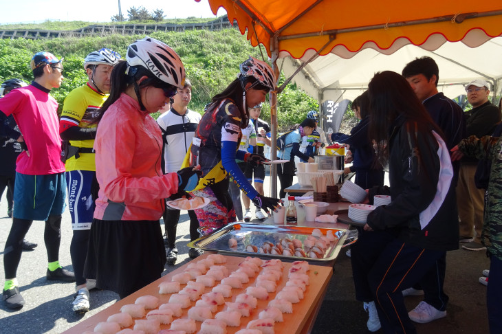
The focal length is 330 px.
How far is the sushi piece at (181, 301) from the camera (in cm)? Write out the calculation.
Edge pixels: (170, 296), (190, 304)
Real size ≈ 8.7 cm
Size in the image = √((190 − 170)² + (304 − 296)²) = 22 px
Depth = focal length × real size / size in the image = 330 × 8.7 / 22 = 130.5 cm
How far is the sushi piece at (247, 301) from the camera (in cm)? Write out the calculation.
Edge pixels: (236, 296), (257, 304)
Real size ≈ 8.8 cm
Size in the image = √((257 − 236)² + (304 − 296)²) = 22 px
Depth = focal length × real size / size in the image = 330 × 8.8 / 22 = 132.0 cm
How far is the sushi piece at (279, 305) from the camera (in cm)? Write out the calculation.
Edge pixels: (268, 302), (292, 312)
Real size ≈ 9.6 cm
Size in the image = √((292 − 268)² + (312 − 302)²) = 26 px
Depth = focal length × real size / size in the image = 330 × 9.6 / 26 = 121.8 cm
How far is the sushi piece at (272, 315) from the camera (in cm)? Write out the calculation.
Edge pixels: (258, 313), (283, 317)
Real size ≈ 8.8 cm
Size in the image = √((283 − 258)² + (317 − 313)²) = 25 px
Depth = focal length × real size / size in the image = 330 × 8.8 / 25 = 116.2 cm
